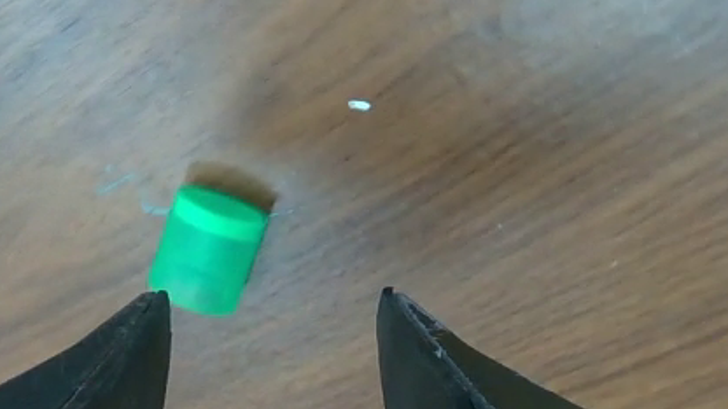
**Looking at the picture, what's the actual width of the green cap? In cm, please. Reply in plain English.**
In reality, the green cap is 2.6 centimetres wide.

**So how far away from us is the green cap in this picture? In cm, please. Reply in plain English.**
The camera is separated from the green cap by 18.6 centimetres.

